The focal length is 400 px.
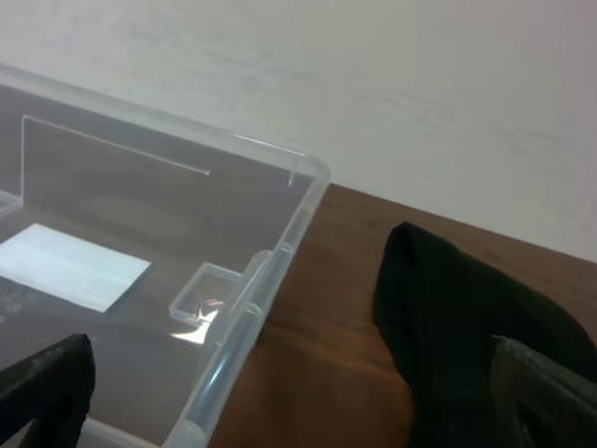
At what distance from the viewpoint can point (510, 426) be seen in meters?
0.088

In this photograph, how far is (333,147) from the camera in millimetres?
591

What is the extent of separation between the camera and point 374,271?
0.448 metres

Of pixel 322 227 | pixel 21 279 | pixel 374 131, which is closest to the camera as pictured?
pixel 21 279

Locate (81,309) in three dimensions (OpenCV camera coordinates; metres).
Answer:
(-0.166, 0.065, 0.303)

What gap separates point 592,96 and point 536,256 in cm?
21.4

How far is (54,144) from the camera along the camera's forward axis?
37.1 cm

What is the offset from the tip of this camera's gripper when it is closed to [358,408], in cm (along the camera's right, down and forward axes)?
(4.6, 10.0, 19.8)

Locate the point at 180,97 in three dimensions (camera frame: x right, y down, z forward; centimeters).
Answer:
(-17.8, -19.1, 60.7)

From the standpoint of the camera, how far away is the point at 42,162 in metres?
0.382

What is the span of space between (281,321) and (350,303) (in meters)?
0.078

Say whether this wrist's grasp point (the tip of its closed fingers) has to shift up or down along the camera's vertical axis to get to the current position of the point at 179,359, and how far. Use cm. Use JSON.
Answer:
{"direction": "down", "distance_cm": 6.2}

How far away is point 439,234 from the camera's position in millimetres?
556

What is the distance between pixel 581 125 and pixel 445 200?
187 millimetres

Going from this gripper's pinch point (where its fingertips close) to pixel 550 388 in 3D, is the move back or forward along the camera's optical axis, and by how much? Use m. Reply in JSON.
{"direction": "back", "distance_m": 0.020}

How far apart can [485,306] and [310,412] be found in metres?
0.193

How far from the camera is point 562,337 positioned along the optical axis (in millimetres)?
363

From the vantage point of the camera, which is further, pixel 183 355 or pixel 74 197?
pixel 74 197

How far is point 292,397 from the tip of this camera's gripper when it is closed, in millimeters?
214

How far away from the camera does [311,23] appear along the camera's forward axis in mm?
521

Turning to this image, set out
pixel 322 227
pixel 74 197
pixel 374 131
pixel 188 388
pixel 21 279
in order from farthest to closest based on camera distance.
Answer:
pixel 374 131 > pixel 322 227 > pixel 74 197 > pixel 21 279 > pixel 188 388

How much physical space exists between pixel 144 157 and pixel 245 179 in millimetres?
94

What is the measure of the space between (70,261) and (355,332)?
25.6cm

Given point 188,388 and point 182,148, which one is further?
point 182,148

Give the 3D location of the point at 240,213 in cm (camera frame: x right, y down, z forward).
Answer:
(-5.1, -0.9, 35.2)

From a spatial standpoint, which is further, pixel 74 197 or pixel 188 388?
pixel 74 197

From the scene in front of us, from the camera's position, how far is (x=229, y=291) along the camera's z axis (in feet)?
1.154
